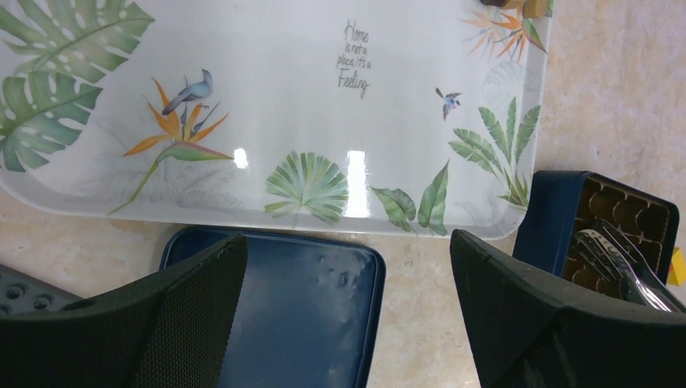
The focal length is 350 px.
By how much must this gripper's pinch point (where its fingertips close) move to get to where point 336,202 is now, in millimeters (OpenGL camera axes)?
(-10, 12, -156)

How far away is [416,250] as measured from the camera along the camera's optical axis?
0.346 meters

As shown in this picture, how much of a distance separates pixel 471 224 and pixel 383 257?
0.341 feet

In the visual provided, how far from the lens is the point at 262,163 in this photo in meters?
0.279

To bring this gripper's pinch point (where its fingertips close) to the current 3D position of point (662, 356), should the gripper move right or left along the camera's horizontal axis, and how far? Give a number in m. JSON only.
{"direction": "right", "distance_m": 0.046}

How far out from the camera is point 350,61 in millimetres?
299

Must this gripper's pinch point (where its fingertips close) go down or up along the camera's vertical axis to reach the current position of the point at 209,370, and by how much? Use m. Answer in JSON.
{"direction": "down", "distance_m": 0.036}

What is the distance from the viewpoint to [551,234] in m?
0.359

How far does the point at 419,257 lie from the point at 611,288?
225mm

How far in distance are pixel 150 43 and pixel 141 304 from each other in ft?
0.772

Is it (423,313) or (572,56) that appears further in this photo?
(572,56)

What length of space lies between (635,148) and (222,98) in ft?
1.722

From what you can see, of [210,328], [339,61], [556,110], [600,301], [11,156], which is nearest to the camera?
[600,301]

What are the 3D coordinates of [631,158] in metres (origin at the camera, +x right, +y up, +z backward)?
(0.381, 0.049, -0.465)

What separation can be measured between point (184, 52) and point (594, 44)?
0.463 metres

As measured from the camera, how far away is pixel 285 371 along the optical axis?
11.89 inches

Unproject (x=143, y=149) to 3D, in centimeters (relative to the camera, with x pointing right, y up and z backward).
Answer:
(-14.7, 3.2, -24.8)

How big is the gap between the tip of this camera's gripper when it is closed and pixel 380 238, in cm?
18.5

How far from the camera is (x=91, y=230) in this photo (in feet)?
0.797

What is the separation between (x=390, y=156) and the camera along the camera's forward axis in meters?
0.320

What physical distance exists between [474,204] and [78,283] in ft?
1.140

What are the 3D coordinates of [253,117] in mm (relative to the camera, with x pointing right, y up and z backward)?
(-75, 60, -274)

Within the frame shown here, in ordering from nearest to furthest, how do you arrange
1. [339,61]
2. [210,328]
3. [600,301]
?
1. [600,301]
2. [210,328]
3. [339,61]

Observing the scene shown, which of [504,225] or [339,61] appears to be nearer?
[339,61]

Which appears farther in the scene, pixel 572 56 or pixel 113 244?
pixel 572 56

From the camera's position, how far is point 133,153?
0.246 m

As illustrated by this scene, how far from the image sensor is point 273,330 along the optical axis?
0.972ft
